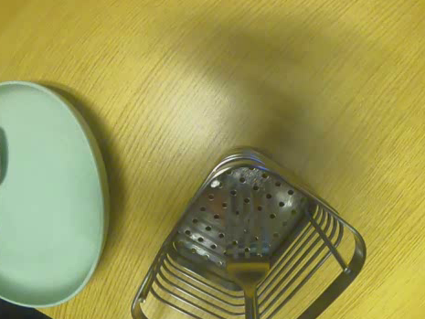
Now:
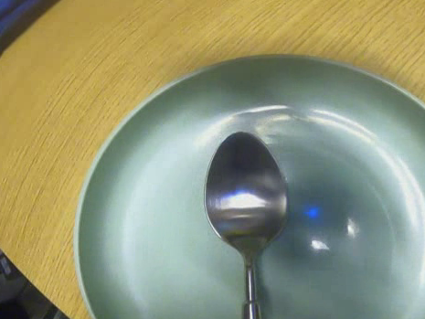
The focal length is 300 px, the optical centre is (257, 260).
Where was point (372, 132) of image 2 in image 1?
[40, 106]
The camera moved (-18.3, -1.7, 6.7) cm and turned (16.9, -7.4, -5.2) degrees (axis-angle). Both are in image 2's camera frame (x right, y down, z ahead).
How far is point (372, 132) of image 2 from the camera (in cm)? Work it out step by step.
Same point in image 1: (40, 106)
Lens distortion: too large to triangulate
Estimated depth ≈ 13.0 cm
